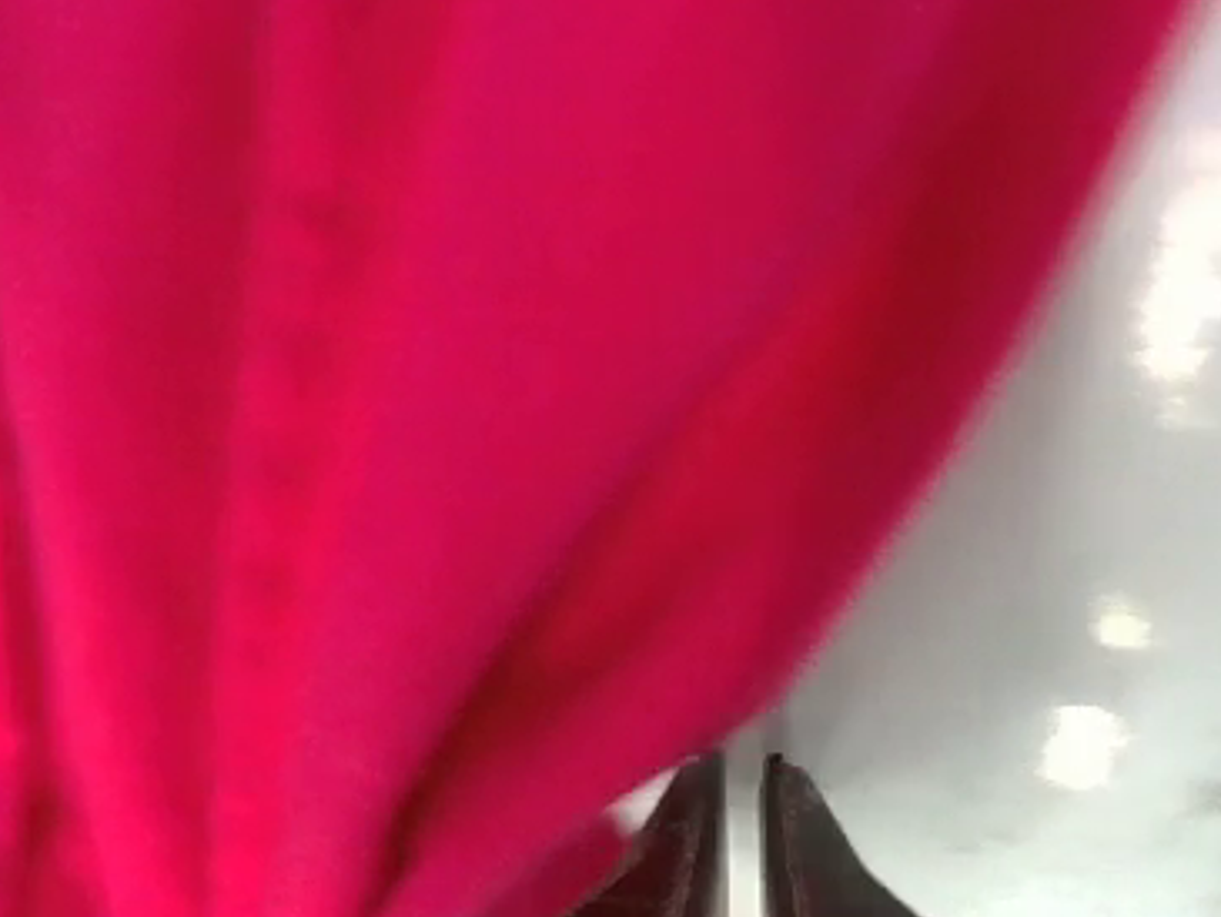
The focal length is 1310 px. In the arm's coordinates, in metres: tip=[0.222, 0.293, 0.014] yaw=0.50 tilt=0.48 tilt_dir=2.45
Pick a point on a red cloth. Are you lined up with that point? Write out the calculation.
Red cloth: at (352, 296)
Where the gripper would land: (745, 785)
Offset right in the image ≈ -0.040 m
Offset up in the image ≈ 0.055 m
Image right, in the arm's axes = (cos(yaw), sin(yaw)) = (cos(0.50), sin(0.50)) = (0.878, 0.479)
Image up, in the arm's axes = (-sin(yaw), cos(yaw)) = (-0.479, 0.878)
Move = offset right × image right + offset up × image up = -0.040 × (0.878, 0.479) + 0.055 × (-0.479, 0.878) = (-0.061, 0.029) m
New position = tip + move = (0.222, 0.293) + (-0.061, 0.029) = (0.161, 0.322) m
Distance to move = √((-0.061)² + 0.029²) = 0.068 m
Lined up (within 0.02 m)? 0.068 ≥ 0.02, so no
